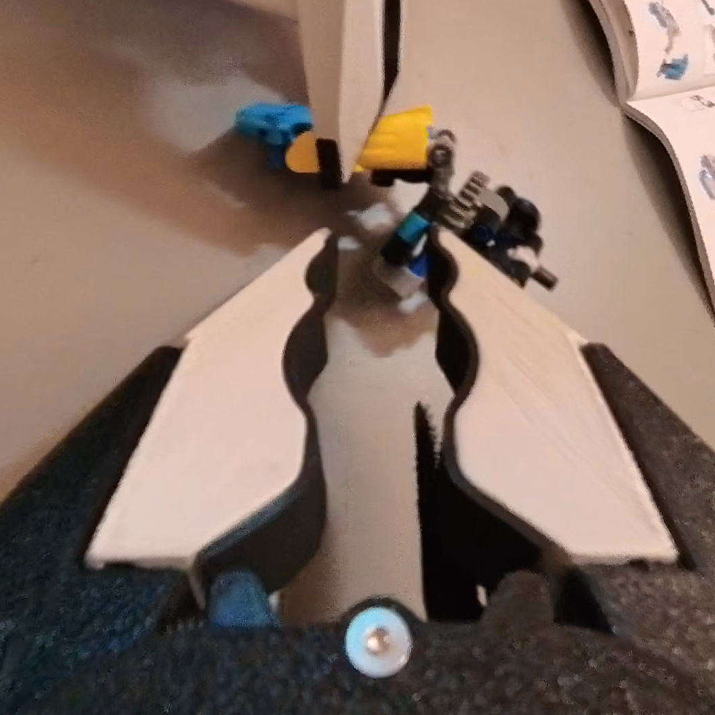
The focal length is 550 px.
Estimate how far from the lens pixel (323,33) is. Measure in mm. around 112 mm
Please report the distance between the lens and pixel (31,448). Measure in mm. around 147 mm
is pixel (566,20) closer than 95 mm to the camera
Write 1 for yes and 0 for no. 0
